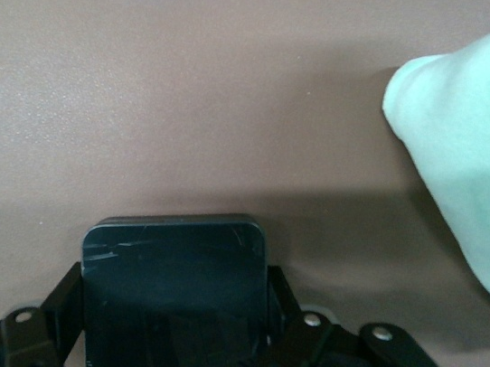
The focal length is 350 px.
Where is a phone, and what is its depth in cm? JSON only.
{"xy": [176, 294], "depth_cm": 13.6}
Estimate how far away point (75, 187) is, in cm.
15.0
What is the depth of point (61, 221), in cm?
14.9
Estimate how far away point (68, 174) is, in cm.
15.0
